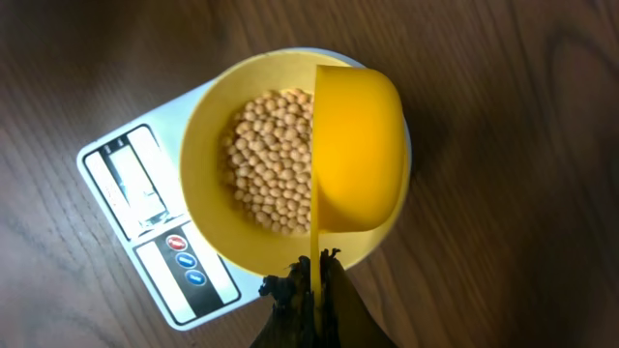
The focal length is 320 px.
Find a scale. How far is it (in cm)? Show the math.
Location: (198, 286)
Edges: (141, 116), (236, 307)
Apparent span = sqrt((236 - 141)**2 + (307 - 116)**2) = 213 px
Physical span ~ 15.0 cm
Depth = focal length * physical span / apparent span = 320 * 15.0 / 213 = 22.5 cm
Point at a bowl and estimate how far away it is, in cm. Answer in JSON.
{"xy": [261, 250], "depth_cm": 17.9}
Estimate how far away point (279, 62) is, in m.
0.162
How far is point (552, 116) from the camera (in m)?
0.257
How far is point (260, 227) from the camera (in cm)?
19.1
